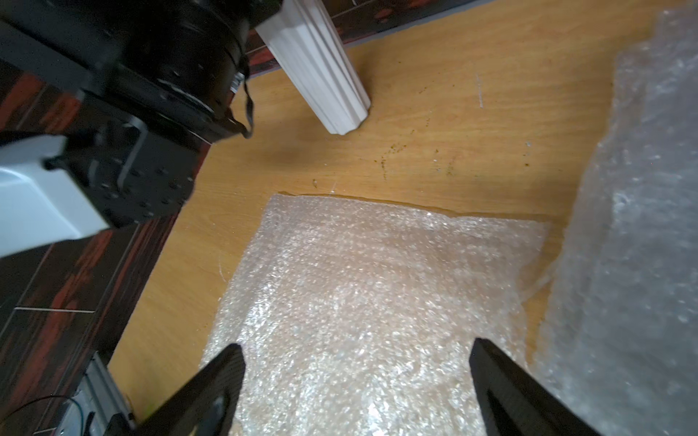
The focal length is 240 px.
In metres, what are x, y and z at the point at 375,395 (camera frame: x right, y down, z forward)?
(0.023, 0.163, 0.238)

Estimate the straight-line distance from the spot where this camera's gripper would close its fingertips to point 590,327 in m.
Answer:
0.127

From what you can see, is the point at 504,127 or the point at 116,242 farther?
the point at 116,242

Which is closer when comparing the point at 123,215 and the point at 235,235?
the point at 123,215

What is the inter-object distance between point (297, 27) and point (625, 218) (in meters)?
0.304

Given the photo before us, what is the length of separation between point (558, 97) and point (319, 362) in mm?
368

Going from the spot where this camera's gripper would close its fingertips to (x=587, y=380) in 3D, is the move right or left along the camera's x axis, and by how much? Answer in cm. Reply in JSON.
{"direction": "right", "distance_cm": 11.9}

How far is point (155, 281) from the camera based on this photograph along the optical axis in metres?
0.537

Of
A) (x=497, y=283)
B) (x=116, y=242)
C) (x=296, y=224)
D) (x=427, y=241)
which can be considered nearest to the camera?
(x=497, y=283)

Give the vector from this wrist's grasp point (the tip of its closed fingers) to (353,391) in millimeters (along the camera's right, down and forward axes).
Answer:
(1, 116, 154)

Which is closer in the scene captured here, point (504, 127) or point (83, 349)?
point (504, 127)

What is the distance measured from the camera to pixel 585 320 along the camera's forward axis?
0.130 m

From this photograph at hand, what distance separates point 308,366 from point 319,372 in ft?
0.055

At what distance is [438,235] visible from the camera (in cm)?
26.3

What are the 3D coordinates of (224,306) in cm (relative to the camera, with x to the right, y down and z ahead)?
(-20.5, 13.5, 39.3)

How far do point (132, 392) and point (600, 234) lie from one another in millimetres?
674

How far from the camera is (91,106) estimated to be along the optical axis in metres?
0.157

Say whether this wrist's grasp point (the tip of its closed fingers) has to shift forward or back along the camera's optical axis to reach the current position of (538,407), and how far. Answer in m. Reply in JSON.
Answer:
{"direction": "back", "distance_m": 0.029}

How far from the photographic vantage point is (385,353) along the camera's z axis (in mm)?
247

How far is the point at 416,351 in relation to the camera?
0.234 metres

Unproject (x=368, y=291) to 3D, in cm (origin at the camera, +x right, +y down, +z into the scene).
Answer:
(1.9, 8.1, 28.0)

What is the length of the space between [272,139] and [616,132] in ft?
1.586

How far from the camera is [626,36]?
0.780ft

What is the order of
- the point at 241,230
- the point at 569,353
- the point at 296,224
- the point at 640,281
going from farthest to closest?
the point at 241,230 > the point at 296,224 > the point at 569,353 > the point at 640,281

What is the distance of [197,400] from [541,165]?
0.298m

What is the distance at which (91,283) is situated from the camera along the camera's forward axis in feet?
1.814

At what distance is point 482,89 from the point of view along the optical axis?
297 mm
